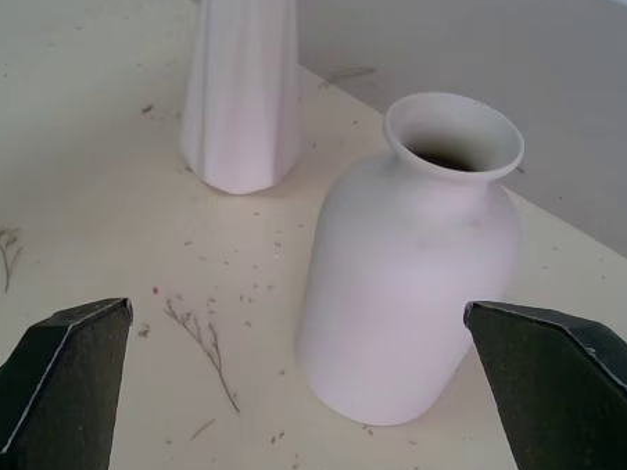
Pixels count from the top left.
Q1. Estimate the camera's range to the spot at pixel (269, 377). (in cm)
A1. ~27.0 cm

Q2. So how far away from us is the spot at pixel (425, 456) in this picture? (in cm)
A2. ~25.5 cm

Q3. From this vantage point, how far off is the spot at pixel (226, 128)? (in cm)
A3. ~32.6 cm

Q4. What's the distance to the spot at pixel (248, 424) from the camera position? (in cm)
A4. ~25.1 cm

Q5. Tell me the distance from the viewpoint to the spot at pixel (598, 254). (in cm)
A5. ~37.5 cm

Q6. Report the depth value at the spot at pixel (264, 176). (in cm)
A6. ~34.7 cm

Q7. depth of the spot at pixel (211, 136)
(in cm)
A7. ~33.2 cm

